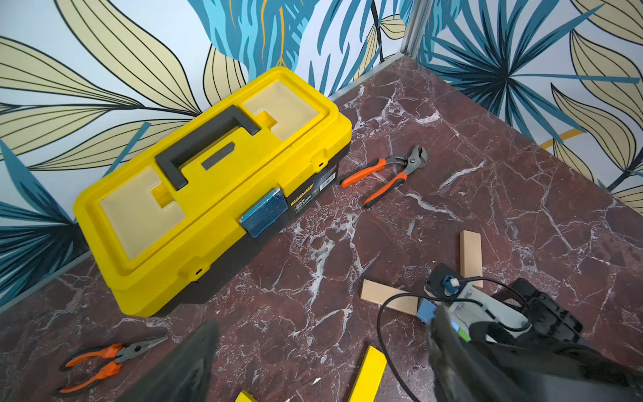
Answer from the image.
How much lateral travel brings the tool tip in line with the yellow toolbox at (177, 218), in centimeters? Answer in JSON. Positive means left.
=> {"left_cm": 16.4}
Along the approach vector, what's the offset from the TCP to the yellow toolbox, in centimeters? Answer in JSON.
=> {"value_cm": 15.9}
